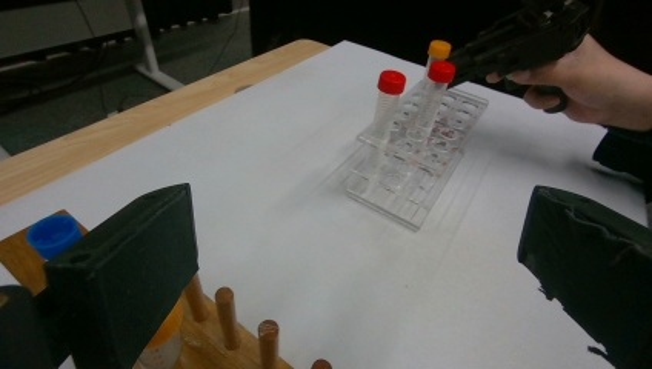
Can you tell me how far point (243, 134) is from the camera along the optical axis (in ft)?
1.305

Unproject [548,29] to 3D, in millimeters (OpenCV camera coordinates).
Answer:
(200, -140, 298)

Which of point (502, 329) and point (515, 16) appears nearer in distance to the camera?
point (502, 329)

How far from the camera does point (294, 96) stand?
0.476 meters

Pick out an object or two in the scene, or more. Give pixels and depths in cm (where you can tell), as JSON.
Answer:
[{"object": "blue-capped tube", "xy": [53, 234], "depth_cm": 13.3}, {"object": "clear rack", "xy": [400, 185]}]

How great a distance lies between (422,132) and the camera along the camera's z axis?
0.307 metres

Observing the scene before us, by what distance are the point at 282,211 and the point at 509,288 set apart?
0.206 metres

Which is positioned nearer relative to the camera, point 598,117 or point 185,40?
point 598,117

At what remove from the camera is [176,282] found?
3.13 inches

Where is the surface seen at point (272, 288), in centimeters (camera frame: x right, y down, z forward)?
(-4.1, 7.9, 25.6)

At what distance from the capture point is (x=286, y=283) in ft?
0.853

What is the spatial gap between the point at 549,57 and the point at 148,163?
406 mm

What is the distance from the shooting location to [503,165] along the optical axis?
40.0cm

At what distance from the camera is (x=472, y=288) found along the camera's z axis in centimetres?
27.2

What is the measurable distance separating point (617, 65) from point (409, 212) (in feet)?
0.796

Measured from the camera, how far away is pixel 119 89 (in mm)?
1611

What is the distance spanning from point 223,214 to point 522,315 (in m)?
0.261

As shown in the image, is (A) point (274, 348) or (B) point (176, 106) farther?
(B) point (176, 106)
